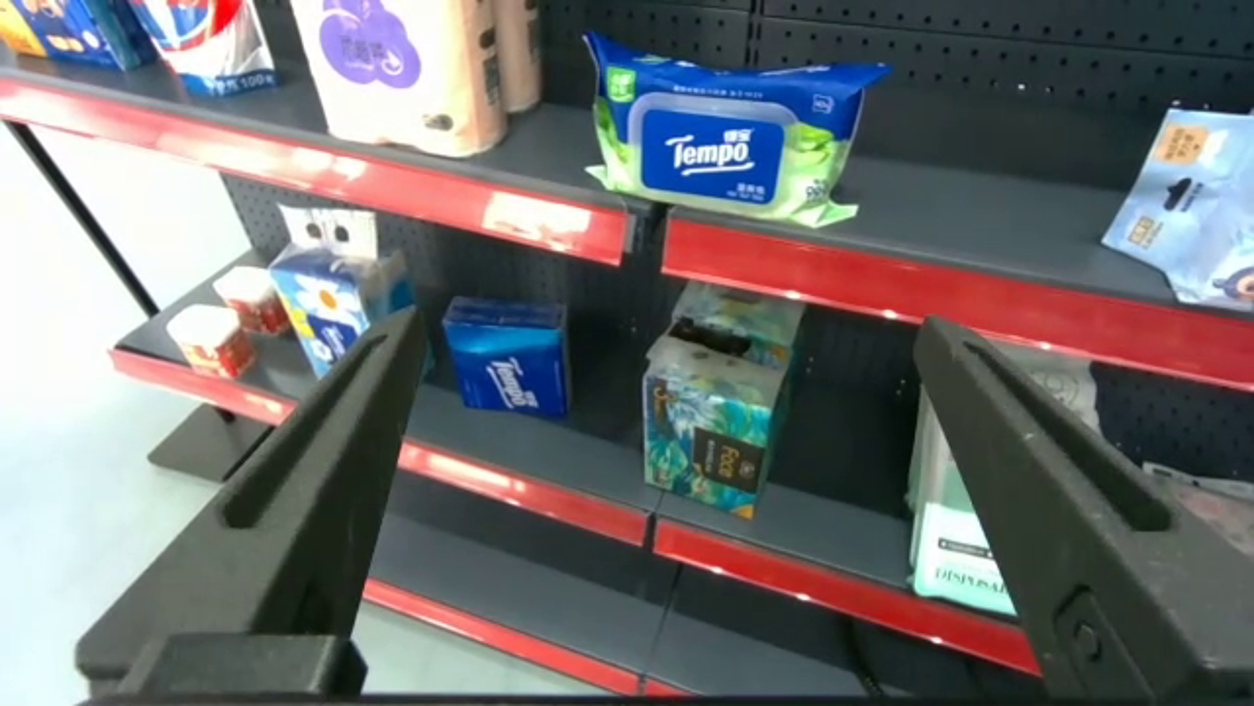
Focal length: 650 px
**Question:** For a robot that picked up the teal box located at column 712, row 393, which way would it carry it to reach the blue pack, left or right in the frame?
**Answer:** left

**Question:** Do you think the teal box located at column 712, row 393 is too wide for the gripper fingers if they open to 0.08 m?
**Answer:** yes

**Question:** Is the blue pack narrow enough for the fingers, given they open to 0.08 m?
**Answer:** no

